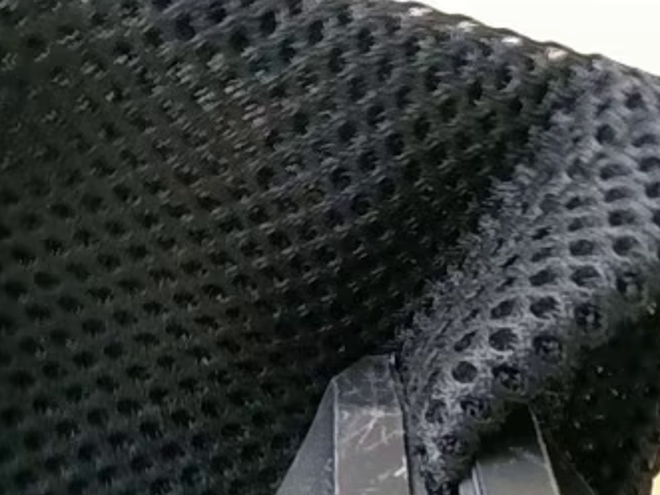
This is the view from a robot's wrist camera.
[INFO] depth at the black drawstring pouch at (58,314) (mm): 83
[INFO] depth at the point at (413,194) (mm): 85
[INFO] depth at the point at (659,82) (mm): 77
[INFO] depth at the point at (252,378) (mm): 86
